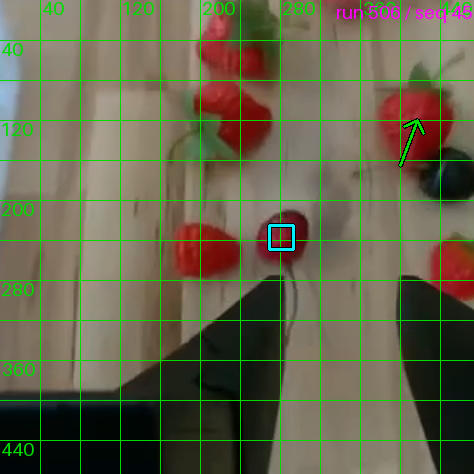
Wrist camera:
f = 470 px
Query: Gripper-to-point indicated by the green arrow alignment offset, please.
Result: 3.5 centimeters right; 2.7 centimeters up
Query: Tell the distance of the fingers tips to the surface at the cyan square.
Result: 9.1 centimeters
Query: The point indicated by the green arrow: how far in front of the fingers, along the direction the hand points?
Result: 10.1 centimeters
